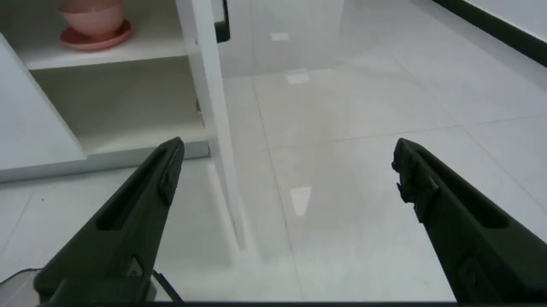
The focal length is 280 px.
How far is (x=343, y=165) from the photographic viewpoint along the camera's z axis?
3.024ft

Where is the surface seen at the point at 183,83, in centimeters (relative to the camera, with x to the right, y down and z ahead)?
(-32.0, -24.8, 99.0)

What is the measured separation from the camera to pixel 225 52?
1.21 m

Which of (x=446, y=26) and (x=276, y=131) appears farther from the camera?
(x=446, y=26)

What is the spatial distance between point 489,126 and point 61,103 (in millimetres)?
1544

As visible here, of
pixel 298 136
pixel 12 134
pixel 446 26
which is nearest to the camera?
pixel 12 134

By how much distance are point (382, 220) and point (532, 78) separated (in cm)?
108.2

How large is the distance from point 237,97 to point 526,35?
1.44m

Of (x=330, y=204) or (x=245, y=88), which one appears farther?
(x=245, y=88)

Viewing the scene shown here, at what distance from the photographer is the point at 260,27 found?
1.18 metres

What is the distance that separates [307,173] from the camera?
2.948ft

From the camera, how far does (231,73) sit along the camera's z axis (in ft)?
4.25

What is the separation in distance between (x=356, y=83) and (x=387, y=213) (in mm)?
621

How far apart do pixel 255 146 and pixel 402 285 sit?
1.945ft

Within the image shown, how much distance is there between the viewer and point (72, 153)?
81.2cm

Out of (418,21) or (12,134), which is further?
(418,21)

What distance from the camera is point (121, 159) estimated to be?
2.957ft

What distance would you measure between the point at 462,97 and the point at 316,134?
2.192 ft

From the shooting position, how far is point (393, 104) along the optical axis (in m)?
1.12

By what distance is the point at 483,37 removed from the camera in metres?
1.46

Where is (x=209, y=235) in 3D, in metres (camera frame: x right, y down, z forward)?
(-0.173, 0.226, 0.763)

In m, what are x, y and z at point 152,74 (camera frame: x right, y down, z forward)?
(-0.448, -0.294, 1.030)

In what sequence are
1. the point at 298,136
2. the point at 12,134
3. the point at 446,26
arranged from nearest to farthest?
1. the point at 12,134
2. the point at 298,136
3. the point at 446,26
